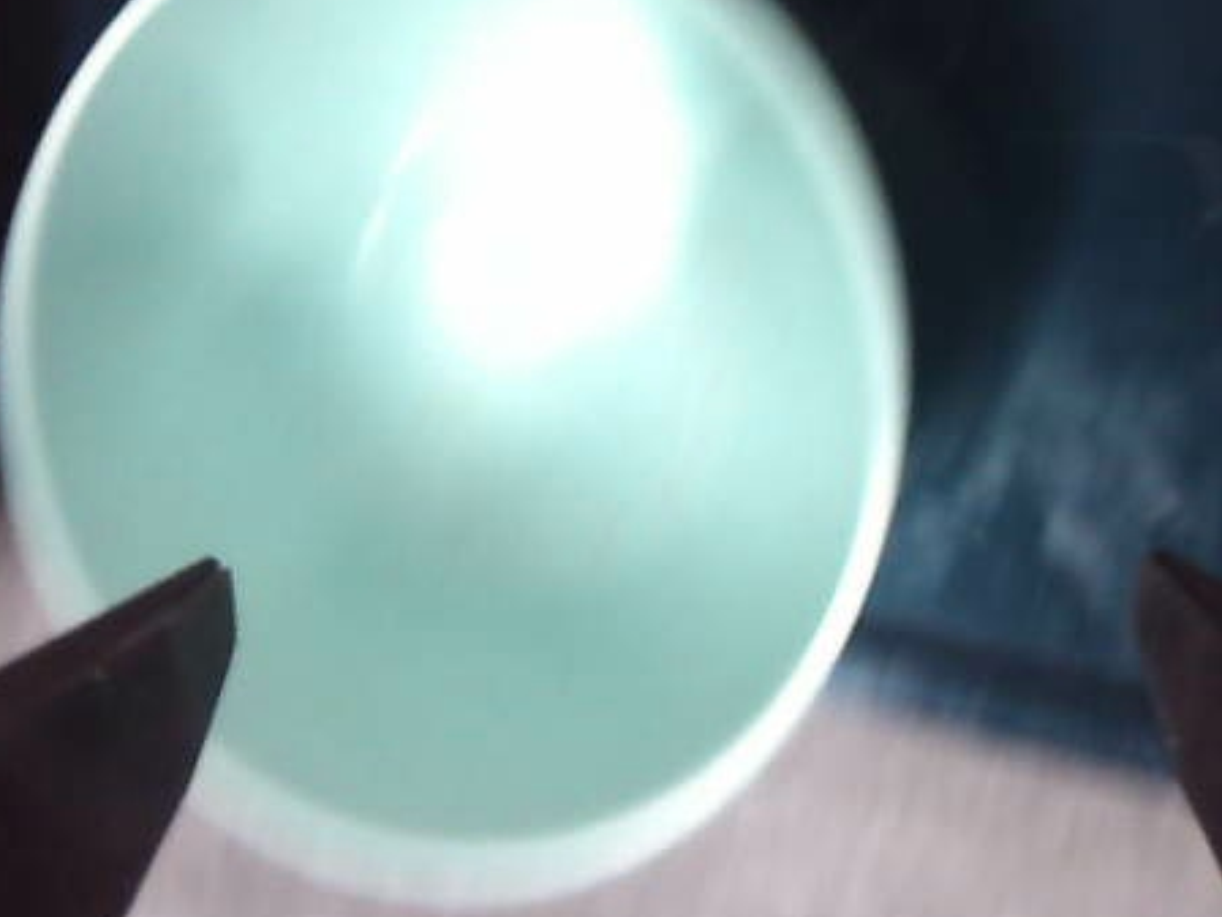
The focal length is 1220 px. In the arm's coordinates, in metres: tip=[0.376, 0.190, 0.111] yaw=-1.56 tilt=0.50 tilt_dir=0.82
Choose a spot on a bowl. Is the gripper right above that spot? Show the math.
Bowl: at (453, 292)
Spot straight below the gripper: (860, 479)
Error right in the picture: about -0.068 m
Error up in the picture: about 0.028 m
Picture right, in the arm's axes = (cos(yaw), sin(yaw)) = (cos(-1.56), sin(-1.56)) = (0.011, -1.000)
Picture up, in the arm's axes = (-sin(yaw), cos(yaw)) = (1.000, 0.011)
Move = error right * picture right + error up * picture up = -0.068 * (0.011, -1.000) + 0.028 * (1.000, 0.011) = (0.027, 0.068) m
Goal = tip + move = (0.376, 0.190) + (0.027, 0.068) = (0.403, 0.258) m
Distance to move = sqrt(0.027^2 + 0.068^2) = 0.073 m
Lined up (within 0.02 m)? 0.073 >= 0.02, so no
